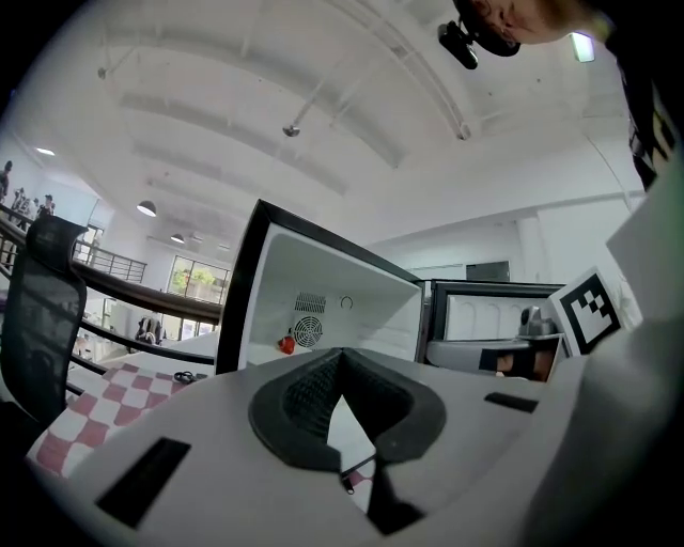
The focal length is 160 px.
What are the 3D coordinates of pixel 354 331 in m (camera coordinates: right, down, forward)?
(0.040, 0.186, 0.487)

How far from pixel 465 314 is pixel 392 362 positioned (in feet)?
1.102

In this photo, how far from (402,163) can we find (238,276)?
333.0 centimetres

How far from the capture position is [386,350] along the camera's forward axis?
0.394 metres

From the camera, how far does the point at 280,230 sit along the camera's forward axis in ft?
0.544

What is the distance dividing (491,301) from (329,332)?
41.2 centimetres

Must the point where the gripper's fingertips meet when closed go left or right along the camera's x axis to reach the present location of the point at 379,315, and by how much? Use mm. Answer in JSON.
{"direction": "right", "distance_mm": 101}

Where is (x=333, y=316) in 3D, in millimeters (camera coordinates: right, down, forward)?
(-22, 126, 449)

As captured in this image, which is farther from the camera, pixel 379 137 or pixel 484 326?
pixel 379 137

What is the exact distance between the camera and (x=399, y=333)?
1.256 feet

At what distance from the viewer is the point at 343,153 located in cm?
246.7

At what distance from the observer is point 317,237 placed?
0.640 ft

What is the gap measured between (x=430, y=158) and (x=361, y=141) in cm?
116.7

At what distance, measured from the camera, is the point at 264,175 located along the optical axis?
2788 millimetres

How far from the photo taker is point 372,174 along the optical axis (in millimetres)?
2819

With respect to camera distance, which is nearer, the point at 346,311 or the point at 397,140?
the point at 346,311

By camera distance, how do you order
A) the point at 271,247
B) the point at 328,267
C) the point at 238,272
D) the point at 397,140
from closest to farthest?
1. the point at 238,272
2. the point at 271,247
3. the point at 328,267
4. the point at 397,140

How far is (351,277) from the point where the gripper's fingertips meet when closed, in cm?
20.1

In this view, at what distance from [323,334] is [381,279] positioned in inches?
9.13

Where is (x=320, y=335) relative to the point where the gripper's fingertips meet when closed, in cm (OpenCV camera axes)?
(-6.5, 11.6, 30.1)

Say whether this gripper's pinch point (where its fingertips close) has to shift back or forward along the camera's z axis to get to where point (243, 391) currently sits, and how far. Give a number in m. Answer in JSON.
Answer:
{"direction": "back", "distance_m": 0.058}

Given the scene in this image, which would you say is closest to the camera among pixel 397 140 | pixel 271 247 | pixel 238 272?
pixel 238 272

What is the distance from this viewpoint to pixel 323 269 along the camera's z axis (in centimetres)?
27.5

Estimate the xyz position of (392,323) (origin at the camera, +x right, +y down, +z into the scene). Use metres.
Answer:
(0.135, 0.134, 0.405)

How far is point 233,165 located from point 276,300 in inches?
140.03

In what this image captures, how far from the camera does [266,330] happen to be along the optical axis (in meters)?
0.327

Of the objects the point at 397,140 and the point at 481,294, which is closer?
the point at 481,294
